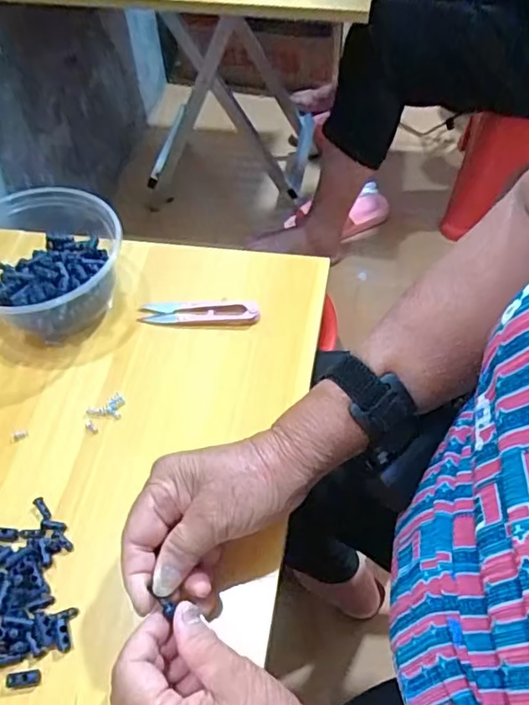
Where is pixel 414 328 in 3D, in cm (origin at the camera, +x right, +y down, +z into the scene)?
(9.0, -1.3, 33.1)

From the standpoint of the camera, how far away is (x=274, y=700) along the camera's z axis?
0.851ft

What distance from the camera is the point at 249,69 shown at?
1.61m

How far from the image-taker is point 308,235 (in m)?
1.19

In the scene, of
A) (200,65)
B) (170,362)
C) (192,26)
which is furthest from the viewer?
(200,65)

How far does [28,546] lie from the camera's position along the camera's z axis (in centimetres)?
36.8

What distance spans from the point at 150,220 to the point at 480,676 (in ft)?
4.15

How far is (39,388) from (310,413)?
0.780 ft

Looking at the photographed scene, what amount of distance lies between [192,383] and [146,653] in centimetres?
22.0

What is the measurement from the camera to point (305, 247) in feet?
3.89

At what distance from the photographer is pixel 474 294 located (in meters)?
0.32

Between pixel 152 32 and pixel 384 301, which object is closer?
pixel 384 301

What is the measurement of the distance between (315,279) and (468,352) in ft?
0.68

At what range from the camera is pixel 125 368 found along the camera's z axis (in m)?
0.46

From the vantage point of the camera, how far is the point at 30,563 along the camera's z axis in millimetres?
359

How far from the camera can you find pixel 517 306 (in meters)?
0.25

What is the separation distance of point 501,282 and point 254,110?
53.00 inches

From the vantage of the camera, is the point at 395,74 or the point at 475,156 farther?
the point at 475,156

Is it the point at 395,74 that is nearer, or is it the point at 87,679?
the point at 87,679

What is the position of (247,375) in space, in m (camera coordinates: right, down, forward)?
(-0.013, 0.021, 0.457)

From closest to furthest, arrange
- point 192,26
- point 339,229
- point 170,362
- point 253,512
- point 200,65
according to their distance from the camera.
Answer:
1. point 253,512
2. point 170,362
3. point 192,26
4. point 200,65
5. point 339,229

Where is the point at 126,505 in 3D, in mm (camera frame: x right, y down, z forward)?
(-97, 110, 390)

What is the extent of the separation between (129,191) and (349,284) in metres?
0.54
